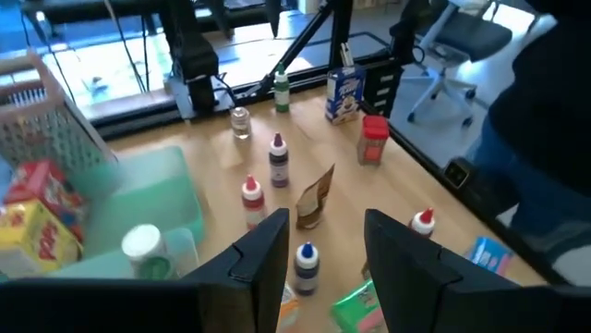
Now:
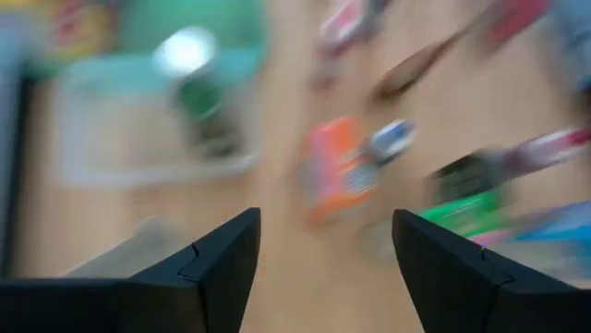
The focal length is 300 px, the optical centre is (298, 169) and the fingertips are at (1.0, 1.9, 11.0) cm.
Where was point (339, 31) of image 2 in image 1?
[253, 194]
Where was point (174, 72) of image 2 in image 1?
[134, 256]
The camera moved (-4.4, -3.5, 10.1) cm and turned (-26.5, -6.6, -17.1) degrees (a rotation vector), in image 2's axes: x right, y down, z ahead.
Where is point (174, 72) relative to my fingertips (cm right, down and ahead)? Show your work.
Match in image 1: (134, 256)
Lens distortion: small
With the camera's turn undone = (134, 256) rotated by (26.5, 6.6, 17.1) degrees = (178, 70)
Disparity in x = 178 - 174 = 4 px, too small to triangulate
Depth: about 26.3 cm
Right of the camera: about -11.0 cm
Down from the camera: about -8.6 cm
From the fingertips = (right, down, depth) - fingertips = (-11.0, -8.6, 26.3) - (1.0, 1.9, 11.0) = (-12.0, -10.5, 15.3) cm
Is that point where the fingertips would close? no
